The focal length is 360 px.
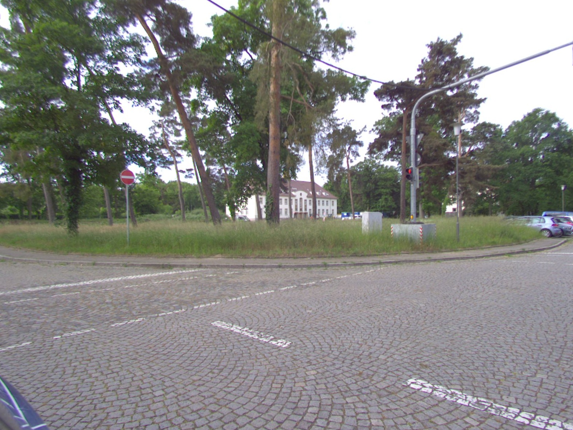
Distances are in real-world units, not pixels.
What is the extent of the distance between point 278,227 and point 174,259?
4867 millimetres

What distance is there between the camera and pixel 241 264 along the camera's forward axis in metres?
11.9

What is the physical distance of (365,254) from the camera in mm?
13581

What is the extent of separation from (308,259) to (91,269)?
281 inches

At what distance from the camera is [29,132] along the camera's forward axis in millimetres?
16464

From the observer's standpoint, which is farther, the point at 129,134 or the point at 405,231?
the point at 129,134

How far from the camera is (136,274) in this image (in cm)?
1061

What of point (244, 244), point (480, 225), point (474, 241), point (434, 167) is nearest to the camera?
point (244, 244)

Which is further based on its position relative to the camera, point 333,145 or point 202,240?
point 333,145

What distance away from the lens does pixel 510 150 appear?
77995 millimetres

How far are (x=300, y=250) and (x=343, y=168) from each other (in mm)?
5927

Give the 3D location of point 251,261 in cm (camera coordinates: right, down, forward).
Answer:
(-120, 157, 1265)

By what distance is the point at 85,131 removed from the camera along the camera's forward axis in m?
16.0

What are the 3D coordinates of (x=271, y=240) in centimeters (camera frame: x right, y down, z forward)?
(-58, 95, 1395)

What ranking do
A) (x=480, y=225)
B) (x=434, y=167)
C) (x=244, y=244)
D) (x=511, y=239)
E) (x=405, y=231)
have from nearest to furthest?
1. (x=244, y=244)
2. (x=405, y=231)
3. (x=511, y=239)
4. (x=480, y=225)
5. (x=434, y=167)

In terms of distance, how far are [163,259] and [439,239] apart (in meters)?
11.0

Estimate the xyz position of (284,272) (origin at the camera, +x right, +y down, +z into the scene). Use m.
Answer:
(-0.06, 1.68, 11.05)

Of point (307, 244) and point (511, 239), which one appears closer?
point (307, 244)

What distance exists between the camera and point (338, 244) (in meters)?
13.9

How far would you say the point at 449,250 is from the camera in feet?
48.3

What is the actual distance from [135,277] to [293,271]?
4.52 m

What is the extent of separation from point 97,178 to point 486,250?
18.1 meters

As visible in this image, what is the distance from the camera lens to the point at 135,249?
1437 cm
